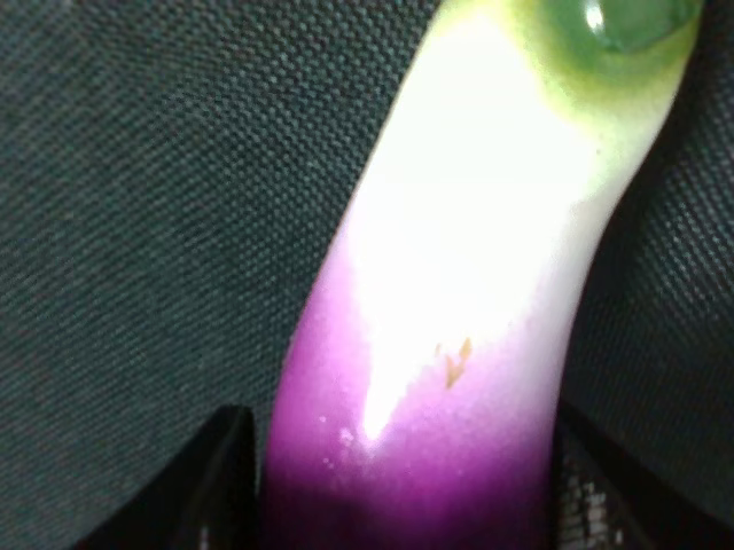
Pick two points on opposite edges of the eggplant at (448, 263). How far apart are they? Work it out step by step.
Real size ~ 3.2 cm
Opposite edges: (338, 232), (577, 301)
Apparent size = sqrt((577 - 338)**2 + (301 - 232)**2) = 249 px
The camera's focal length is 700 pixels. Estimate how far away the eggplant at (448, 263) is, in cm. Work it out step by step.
Depth = focal length * real size / apparent size = 700 * 3.2 / 249 = 9.0 cm
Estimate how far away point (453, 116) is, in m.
0.085
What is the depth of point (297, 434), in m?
0.091
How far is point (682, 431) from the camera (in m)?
0.152
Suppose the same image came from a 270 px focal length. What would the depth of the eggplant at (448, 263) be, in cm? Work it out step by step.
Depth = focal length * real size / apparent size = 270 * 3.2 / 249 = 3.5 cm
